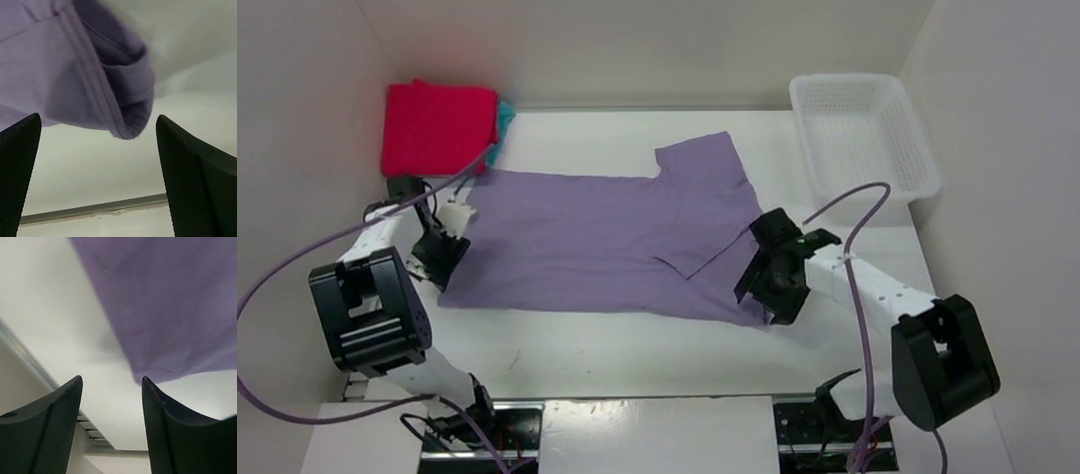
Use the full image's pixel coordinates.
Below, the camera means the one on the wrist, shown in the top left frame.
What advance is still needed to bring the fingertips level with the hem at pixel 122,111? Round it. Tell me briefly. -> Estimated 0.02 metres.
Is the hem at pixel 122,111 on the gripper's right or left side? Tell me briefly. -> The hem at pixel 122,111? right.
